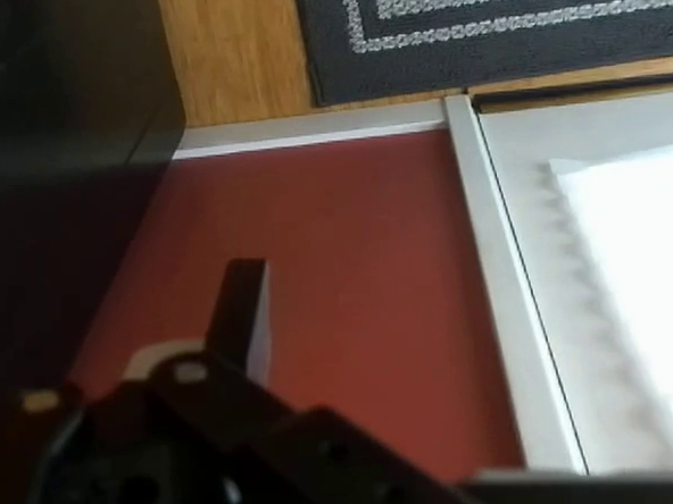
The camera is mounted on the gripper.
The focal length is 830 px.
(1) For this image, determine the depth of the point at (149, 171).
Solution: 120 centimetres
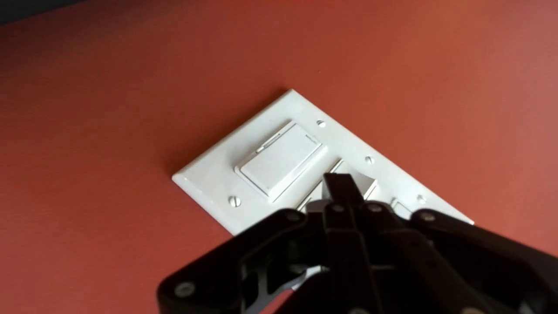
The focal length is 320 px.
(2) For this image, determine the depth of the point at (544, 260).
Solution: 10 centimetres
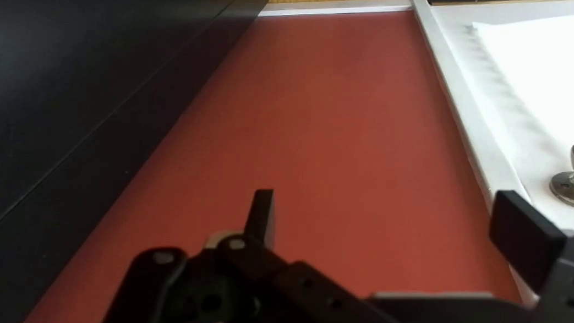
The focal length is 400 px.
(3) For this image, determine the depth of the point at (149, 56).
Solution: 55 centimetres
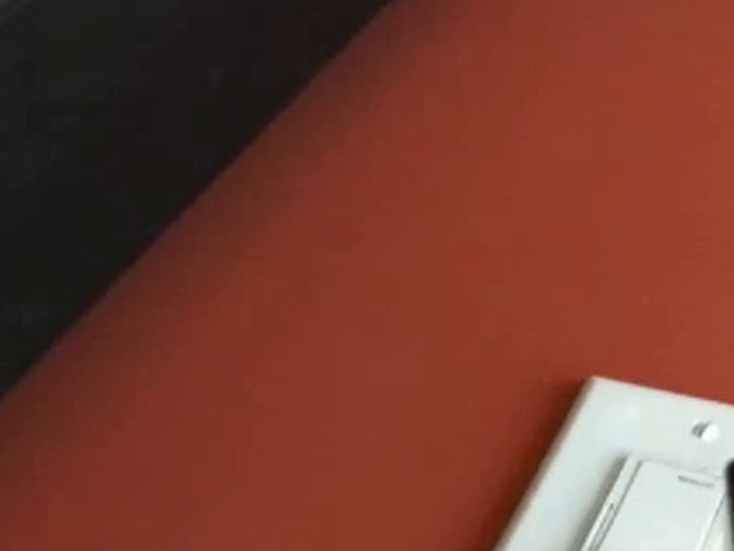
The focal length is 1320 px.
(4) For this image, determine the depth of the point at (300, 87).
Solution: 48 centimetres
